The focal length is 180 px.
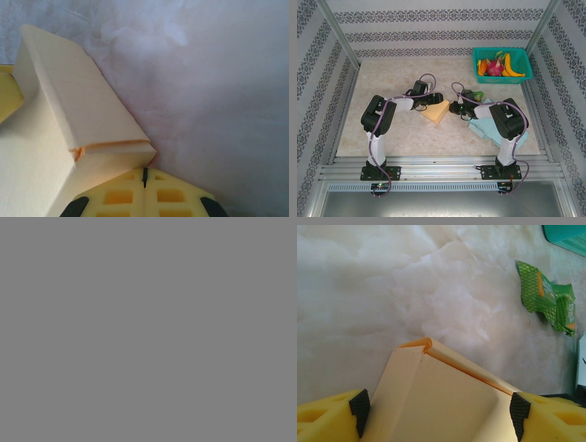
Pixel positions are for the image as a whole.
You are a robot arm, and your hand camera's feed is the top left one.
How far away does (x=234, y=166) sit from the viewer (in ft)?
0.227

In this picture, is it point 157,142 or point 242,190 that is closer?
point 242,190

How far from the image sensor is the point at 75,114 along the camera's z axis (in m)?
0.077

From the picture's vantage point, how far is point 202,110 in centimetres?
7.8

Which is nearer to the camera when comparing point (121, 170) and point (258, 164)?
point (258, 164)

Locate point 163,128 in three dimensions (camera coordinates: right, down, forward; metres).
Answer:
(0.010, 0.009, 0.091)

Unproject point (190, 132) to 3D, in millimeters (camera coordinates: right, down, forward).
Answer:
(21, 10, 81)

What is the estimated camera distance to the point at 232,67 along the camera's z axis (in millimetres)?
71

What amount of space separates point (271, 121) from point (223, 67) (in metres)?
0.027

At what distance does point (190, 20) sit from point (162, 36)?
0.016m

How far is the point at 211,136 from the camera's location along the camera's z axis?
0.075 m

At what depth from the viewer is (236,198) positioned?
2.69 inches

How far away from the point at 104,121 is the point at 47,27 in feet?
0.528

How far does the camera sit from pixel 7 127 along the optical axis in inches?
4.63

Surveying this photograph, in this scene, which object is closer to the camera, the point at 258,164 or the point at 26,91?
the point at 258,164

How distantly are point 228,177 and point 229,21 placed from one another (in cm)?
6.3

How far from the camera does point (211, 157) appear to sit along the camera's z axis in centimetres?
7.5
